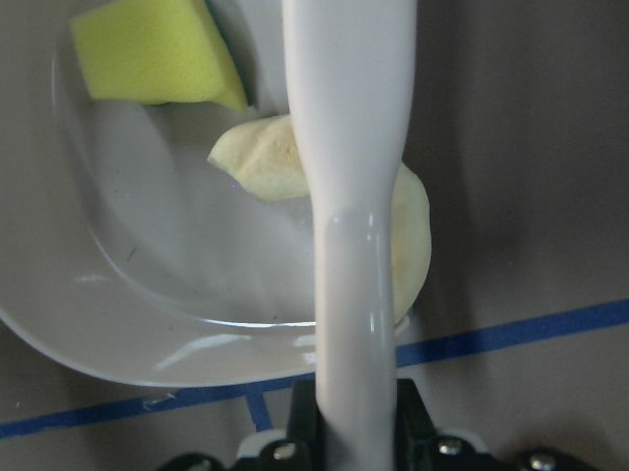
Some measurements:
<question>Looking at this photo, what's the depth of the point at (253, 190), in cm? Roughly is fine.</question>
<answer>The depth is 20 centimetres.</answer>
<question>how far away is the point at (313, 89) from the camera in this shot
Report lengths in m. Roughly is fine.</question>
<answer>About 0.14 metres from the camera.</answer>
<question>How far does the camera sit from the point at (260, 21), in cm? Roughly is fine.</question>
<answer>I'd estimate 21 centimetres.</answer>
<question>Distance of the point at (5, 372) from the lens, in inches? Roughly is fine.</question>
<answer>It's roughly 11 inches from the lens.</answer>
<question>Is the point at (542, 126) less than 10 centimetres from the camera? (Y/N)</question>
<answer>N</answer>
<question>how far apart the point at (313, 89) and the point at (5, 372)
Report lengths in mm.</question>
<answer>Straight line: 261 millimetres.</answer>
